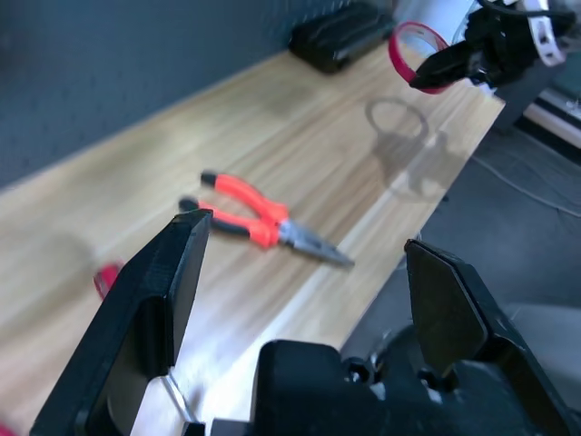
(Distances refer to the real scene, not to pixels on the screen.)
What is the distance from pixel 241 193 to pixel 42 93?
0.173m

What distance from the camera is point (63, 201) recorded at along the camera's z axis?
320 mm

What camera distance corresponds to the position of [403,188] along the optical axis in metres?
0.400

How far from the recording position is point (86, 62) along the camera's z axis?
276 mm

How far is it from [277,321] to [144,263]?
0.686 ft

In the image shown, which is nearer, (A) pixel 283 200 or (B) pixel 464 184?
(A) pixel 283 200

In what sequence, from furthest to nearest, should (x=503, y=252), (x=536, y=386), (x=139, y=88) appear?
(x=503, y=252) > (x=139, y=88) > (x=536, y=386)

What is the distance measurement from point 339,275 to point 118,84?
255 mm

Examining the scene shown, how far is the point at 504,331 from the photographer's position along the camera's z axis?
0.270 feet

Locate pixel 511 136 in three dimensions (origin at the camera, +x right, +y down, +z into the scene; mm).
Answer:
(1033, -386, 1643)

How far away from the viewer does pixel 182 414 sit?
0.234 metres

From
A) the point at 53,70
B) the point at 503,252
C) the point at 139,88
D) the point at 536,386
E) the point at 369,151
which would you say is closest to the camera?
the point at 536,386

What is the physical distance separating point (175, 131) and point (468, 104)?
0.439m

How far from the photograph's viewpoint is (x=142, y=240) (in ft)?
1.010

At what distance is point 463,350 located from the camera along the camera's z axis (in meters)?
0.090

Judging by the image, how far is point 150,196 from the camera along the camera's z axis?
1.105 ft

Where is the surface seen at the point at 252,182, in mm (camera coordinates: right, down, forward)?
(-37, -39, 367)

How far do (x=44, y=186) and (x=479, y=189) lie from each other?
1.466 meters

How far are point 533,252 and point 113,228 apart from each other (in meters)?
1.400

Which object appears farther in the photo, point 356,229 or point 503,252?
point 503,252

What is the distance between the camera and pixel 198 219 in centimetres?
10.7

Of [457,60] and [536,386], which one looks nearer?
[536,386]

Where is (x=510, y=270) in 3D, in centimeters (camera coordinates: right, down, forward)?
(74.8, 16.9, 119.7)
